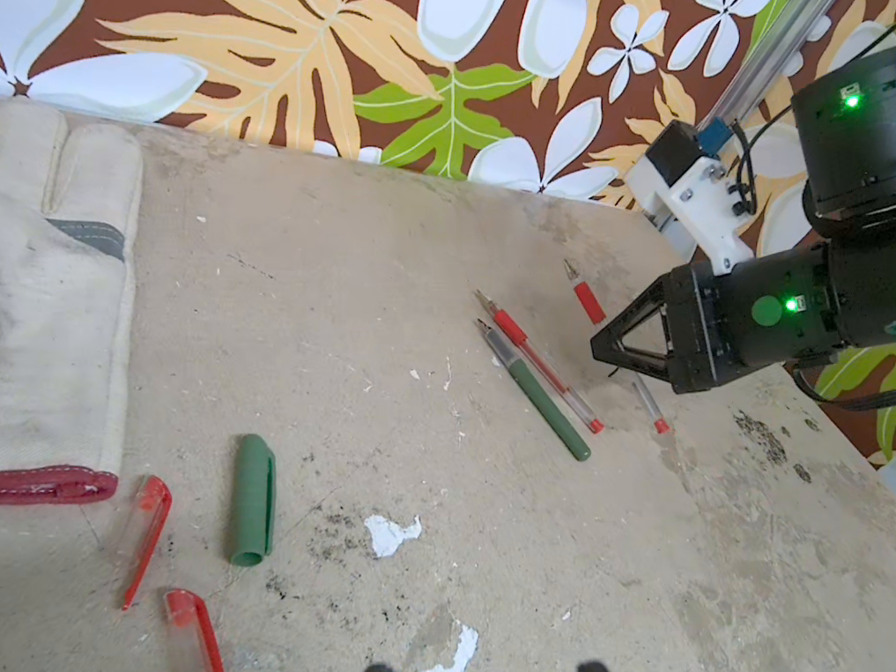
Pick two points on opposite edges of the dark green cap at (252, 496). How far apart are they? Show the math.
Real size: about 5.6 cm
Edges: (248, 566), (257, 435)
Apparent size = sqrt((257 - 248)^2 + (566 - 435)^2) = 131 px
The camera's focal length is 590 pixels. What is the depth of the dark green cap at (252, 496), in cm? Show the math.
Depth = focal length * real size / apparent size = 590 * 5.6 / 131 = 25.2 cm
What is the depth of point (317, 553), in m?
0.266
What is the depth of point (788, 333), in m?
0.311
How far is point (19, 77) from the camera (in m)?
0.396
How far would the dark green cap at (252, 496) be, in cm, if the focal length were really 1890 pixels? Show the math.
Depth = focal length * real size / apparent size = 1890 * 5.6 / 131 = 80.8 cm
